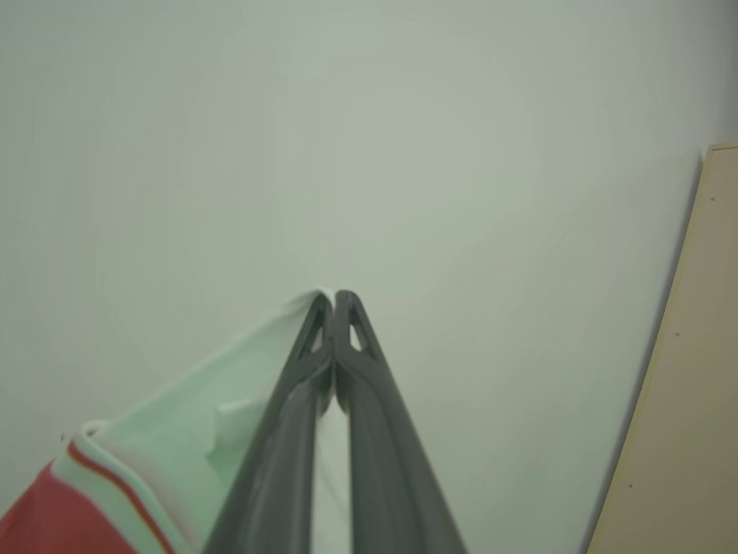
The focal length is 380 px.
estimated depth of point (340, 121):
0.491 m.
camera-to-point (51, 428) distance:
0.373 m.
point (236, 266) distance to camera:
0.451 m.
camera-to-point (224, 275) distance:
0.445 m.
